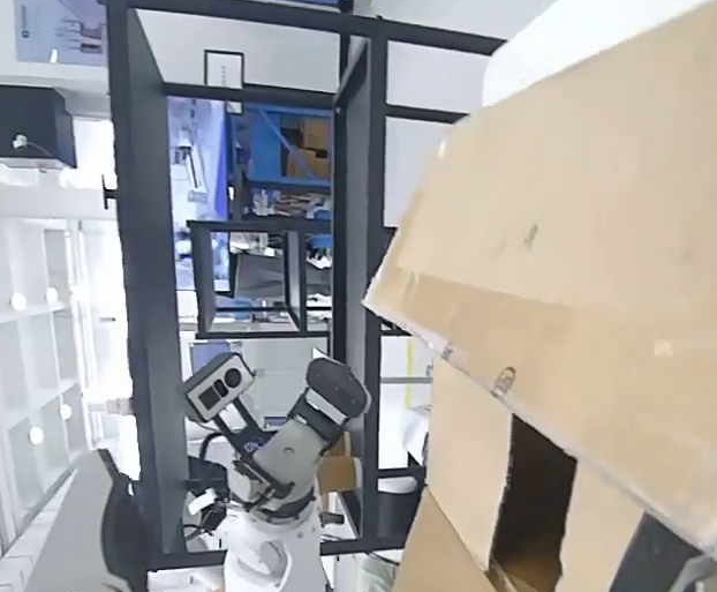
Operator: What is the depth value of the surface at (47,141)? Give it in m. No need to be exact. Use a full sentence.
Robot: The distance from the camera to the surface at (47,141) is 3.39m.
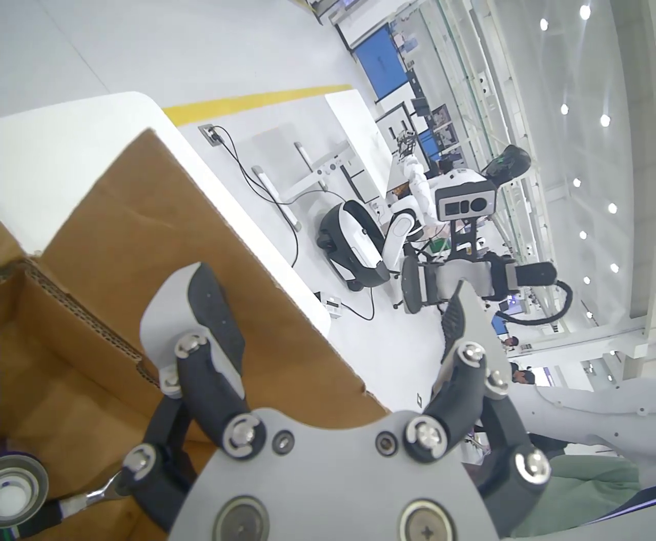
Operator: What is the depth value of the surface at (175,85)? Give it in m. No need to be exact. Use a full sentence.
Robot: The distance from the camera to the surface at (175,85) is 1.26m.
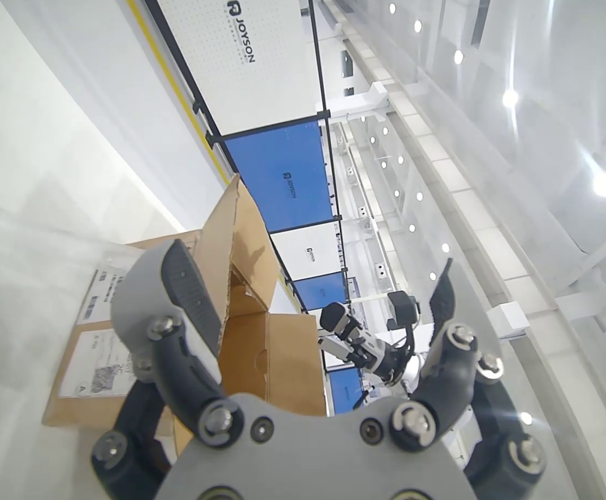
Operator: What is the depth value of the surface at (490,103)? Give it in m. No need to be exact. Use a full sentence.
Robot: The distance from the camera to the surface at (490,103) is 4.49m.
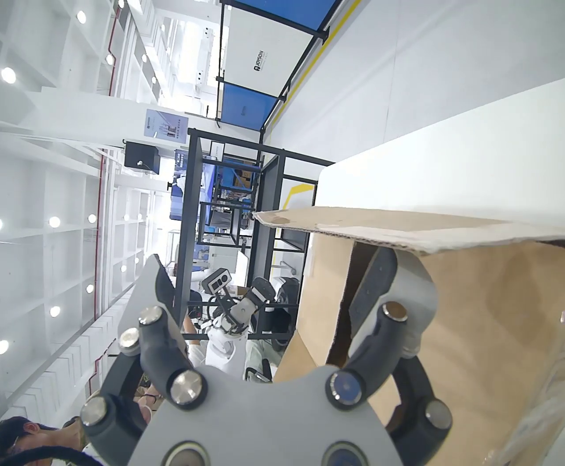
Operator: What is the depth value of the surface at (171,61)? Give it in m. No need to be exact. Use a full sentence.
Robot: The distance from the camera to the surface at (171,61) is 4.41m.
